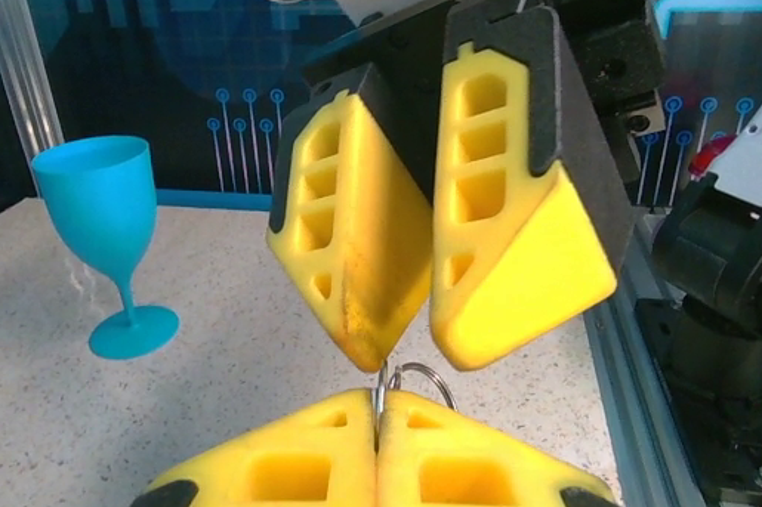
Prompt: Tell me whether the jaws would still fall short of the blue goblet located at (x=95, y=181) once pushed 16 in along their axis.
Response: No

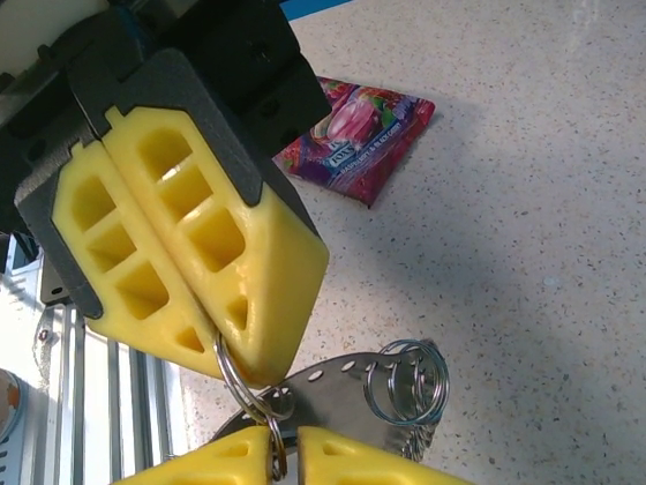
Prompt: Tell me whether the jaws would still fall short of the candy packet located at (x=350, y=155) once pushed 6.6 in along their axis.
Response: Yes

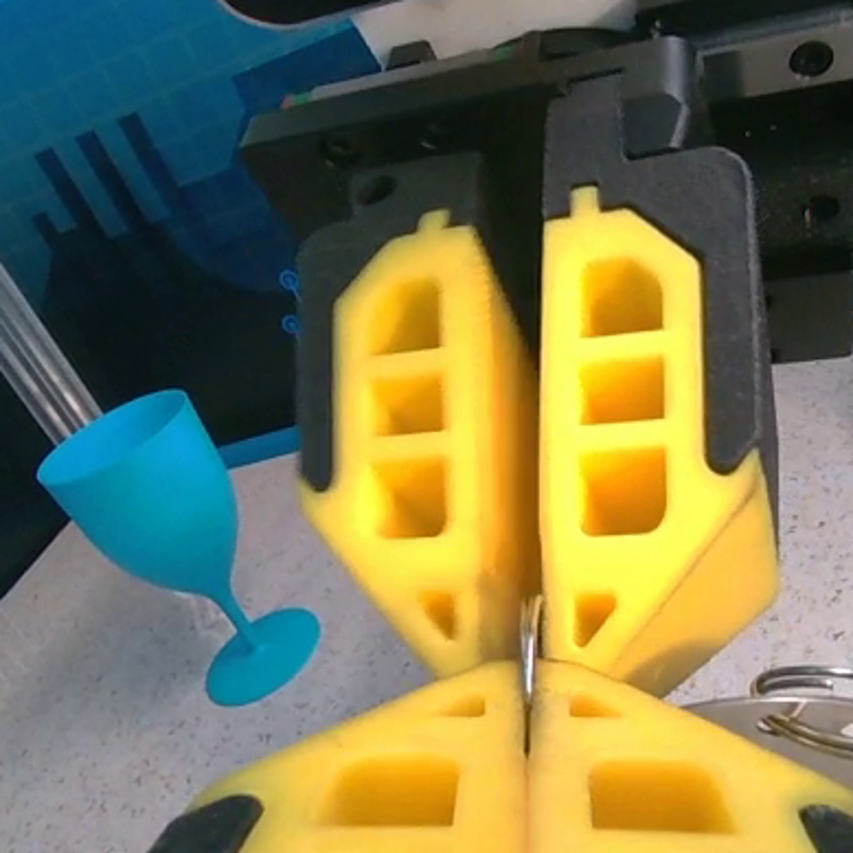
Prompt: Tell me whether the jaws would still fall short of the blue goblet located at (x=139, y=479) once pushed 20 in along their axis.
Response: No

